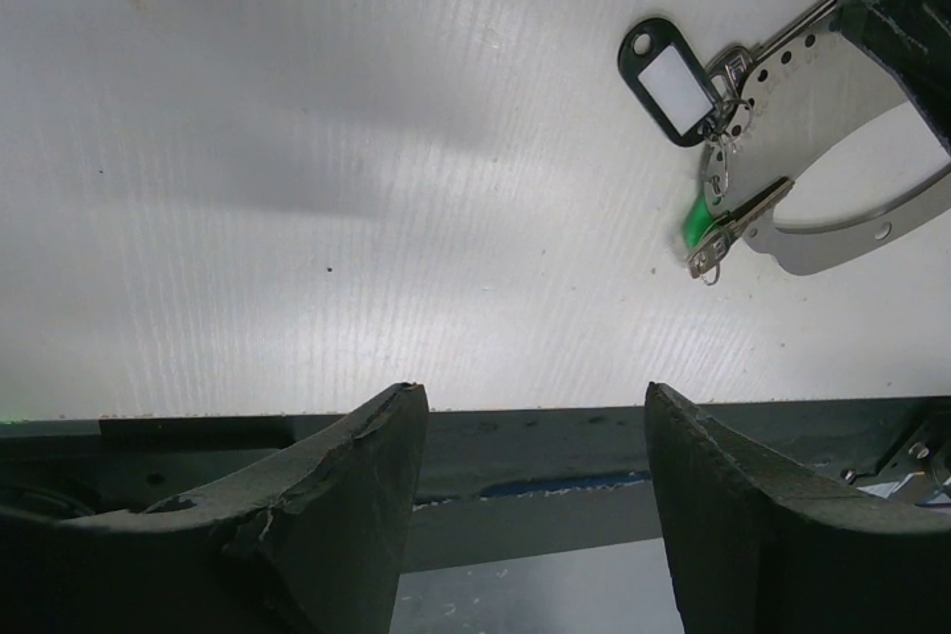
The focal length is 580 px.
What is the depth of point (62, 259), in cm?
15.7
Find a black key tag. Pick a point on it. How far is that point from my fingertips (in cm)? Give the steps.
Where the fingertips would meet: at (533, 394), depth ≈ 14.9 cm
Black key tag: at (657, 62), depth ≈ 18.0 cm
Forward = object depth - fingertip depth = 18.0 - 14.9 = 3.1 cm
Right of the fingertips ≈ 3.9 cm
Down from the fingertips ≈ -10.1 cm
Total distance = √(forward² + right² + down²) = √(3.1² + 3.9² + (-10.1)²) = 11.3 cm
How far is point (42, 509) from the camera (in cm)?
20.0
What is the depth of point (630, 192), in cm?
20.9
